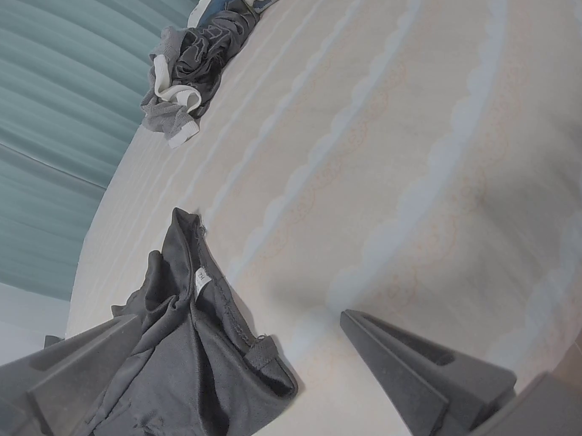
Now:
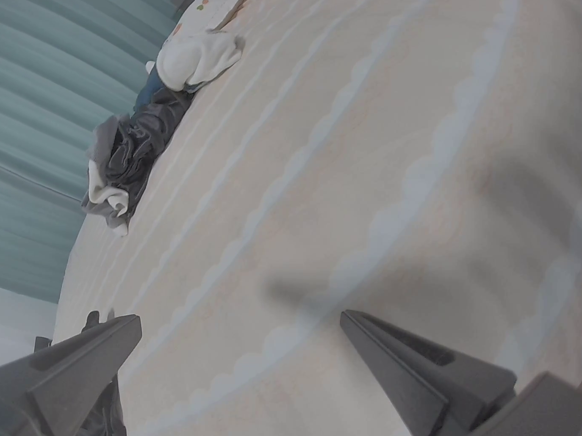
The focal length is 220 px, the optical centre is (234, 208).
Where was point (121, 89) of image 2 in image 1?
[139, 65]
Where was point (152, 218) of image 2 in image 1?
[253, 82]
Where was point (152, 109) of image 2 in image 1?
[226, 15]
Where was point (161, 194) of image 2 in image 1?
[259, 64]
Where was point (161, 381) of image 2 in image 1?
[378, 163]
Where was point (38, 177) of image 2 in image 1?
[51, 160]
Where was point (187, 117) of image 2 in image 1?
[262, 22]
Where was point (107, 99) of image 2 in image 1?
[125, 76]
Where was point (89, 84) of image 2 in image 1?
[107, 61]
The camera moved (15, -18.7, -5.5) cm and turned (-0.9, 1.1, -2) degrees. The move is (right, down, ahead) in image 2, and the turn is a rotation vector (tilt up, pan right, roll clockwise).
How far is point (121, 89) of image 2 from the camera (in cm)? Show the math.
Match in image 1: (139, 65)
Lens distortion: too large to triangulate
Depth ≈ 129.8 cm
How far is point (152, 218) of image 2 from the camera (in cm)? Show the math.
Match in image 1: (253, 82)
Lens distortion: too large to triangulate
Depth ≈ 32.3 cm
